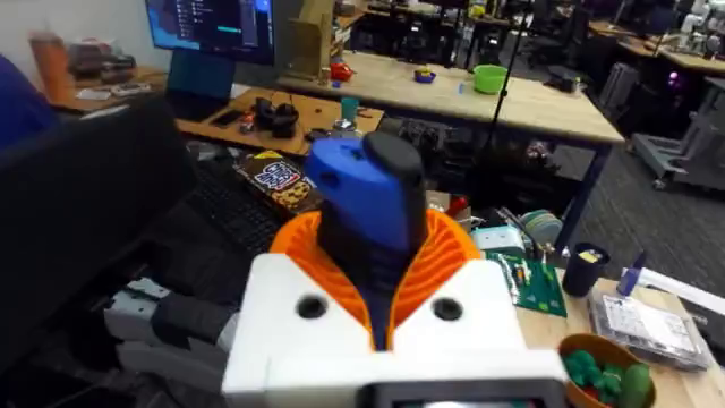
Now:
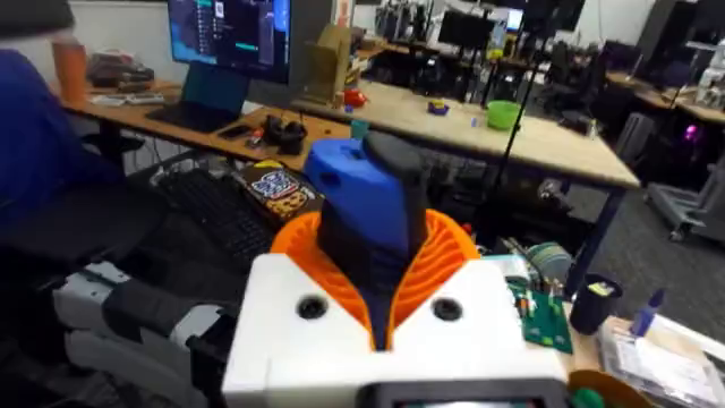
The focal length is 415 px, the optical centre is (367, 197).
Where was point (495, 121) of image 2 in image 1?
[482, 86]
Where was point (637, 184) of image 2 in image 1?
[622, 140]
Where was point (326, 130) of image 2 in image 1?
[317, 109]
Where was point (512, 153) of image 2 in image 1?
[500, 119]
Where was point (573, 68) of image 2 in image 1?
[556, 19]
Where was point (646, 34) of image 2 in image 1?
out of view
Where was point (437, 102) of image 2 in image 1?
[423, 70]
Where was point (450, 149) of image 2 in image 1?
[439, 117]
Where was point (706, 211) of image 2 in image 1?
[688, 158]
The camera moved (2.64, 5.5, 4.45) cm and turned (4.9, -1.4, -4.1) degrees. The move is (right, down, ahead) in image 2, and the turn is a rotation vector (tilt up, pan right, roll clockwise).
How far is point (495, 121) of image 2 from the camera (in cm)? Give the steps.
In image 1: (482, 86)
Lens distortion: small
Without the rotation = (482, 86) rotated by (-4.9, 1.4, 4.1) degrees = (497, 131)
Shift in y = 131 - 121 = 10 px
Pixels from centre = 131 - 197 = -66 px
Depth = (focal length * move down - pixels from centre * move ahead) / shift = (415 * 5.5 - (-66) * 4.45) / 10 = (2282.5 - (-293.7)) / 10 = 2576.2 / 10 = 257.6 cm
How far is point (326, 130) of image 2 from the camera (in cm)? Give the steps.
In image 1: (317, 109)
Lens distortion: small
Without the rotation = (317, 109) rotated by (-4.9, 1.4, 4.1) degrees = (333, 143)
Shift in y = 143 - 130 = 13 px
Pixels from centre = 143 - 197 = -54 px
Depth = (focal length * move down - pixels from centre * move ahead) / shift = (415 * 5.5 - (-54) * 4.45) / 13 = (2282.5 - (-240.3)) / 13 = 2522.8 / 13 = 194.1 cm
